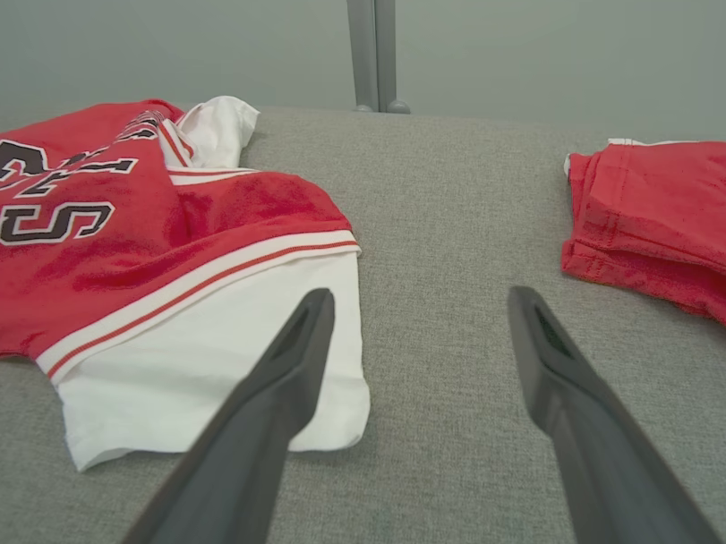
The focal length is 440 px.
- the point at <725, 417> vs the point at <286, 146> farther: The point at <286, 146>.
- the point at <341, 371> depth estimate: 194 millimeters.
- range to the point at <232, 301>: 222 millimeters.
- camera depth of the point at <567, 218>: 272 millimeters.
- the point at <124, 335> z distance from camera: 211 millimeters.
